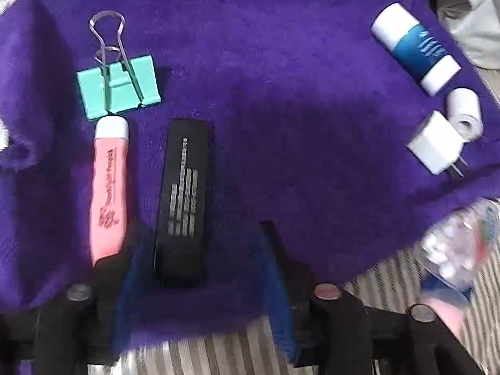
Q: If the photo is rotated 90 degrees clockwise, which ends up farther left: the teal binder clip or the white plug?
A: The white plug
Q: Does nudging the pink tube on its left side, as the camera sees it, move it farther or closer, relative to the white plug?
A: Closer
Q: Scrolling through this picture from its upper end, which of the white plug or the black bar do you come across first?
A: The white plug
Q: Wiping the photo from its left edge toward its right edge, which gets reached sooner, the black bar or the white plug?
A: The black bar
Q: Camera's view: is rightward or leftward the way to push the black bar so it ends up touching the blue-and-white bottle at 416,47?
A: Rightward
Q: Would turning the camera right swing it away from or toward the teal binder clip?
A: Away from
